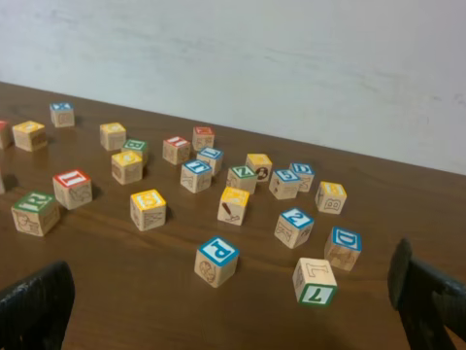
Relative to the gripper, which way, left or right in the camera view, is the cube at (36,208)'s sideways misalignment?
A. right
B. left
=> B
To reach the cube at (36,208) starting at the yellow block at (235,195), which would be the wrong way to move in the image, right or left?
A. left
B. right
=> B
